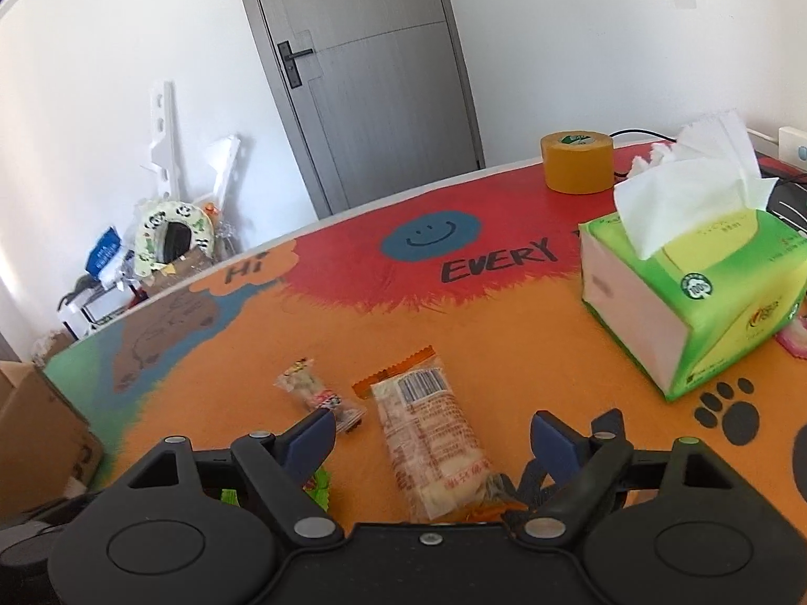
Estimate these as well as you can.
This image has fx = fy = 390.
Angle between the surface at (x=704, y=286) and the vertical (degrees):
79
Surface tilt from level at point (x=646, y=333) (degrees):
89
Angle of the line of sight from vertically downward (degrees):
55
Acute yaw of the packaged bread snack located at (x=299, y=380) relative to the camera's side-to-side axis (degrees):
43
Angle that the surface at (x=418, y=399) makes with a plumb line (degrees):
89
